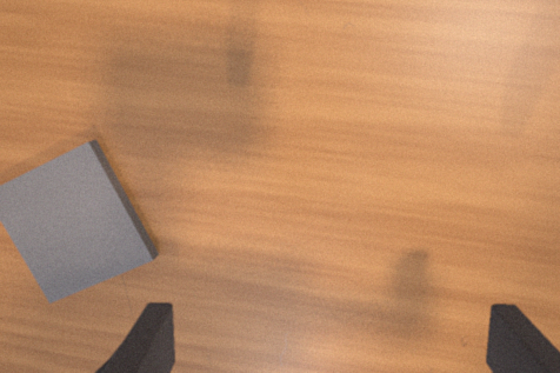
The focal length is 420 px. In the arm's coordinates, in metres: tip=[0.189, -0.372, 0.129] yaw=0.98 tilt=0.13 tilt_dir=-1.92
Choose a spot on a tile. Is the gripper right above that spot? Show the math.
Tile: at (74, 222)
Going straight down, the gripper lands at: (338, 247)
Error right in the image ≈ -0.108 m
Error up in the image ≈ 0.006 m
Image right, in the arm's axes = (cos(yaw), sin(yaw)) = (cos(0.98), sin(0.98)) = (0.557, 0.830)
Image up, in the arm's axes = (-sin(yaw), cos(yaw)) = (-0.830, 0.557)
Move = error right × image right + error up × image up = -0.108 × (0.557, 0.830) + 0.006 × (-0.830, 0.557) = (-0.065, -0.086) m
New position = tip + move = (0.189, -0.372) + (-0.065, -0.086) = (0.124, -0.458) m
Length of the move = √((-0.065)² + (-0.086)²) = 0.108 m
Lined up (within 0.02 m)? 0.108 ≥ 0.02, so no
